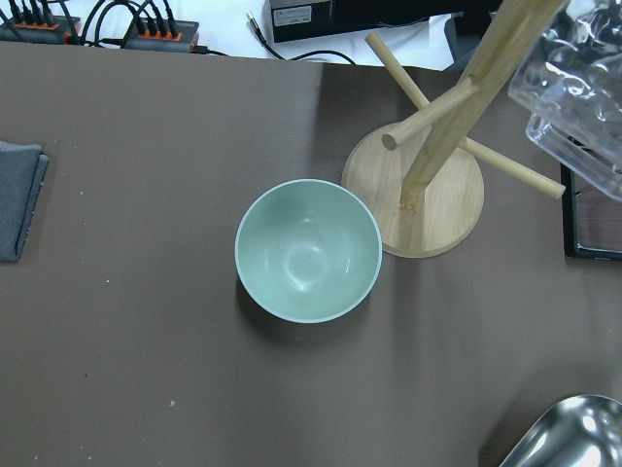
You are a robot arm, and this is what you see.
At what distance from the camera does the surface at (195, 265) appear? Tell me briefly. Somewhere near 464 mm.
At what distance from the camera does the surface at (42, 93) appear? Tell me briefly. Somewhere near 510 mm.
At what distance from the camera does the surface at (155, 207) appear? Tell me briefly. Somewhere near 479 mm.
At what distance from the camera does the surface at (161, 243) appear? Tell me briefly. Somewhere near 469 mm.
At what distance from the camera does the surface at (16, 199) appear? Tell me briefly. Somewhere near 468 mm.
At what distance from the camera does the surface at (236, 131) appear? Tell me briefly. Somewhere near 501 mm.
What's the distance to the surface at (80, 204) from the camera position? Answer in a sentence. It's 478 mm away.
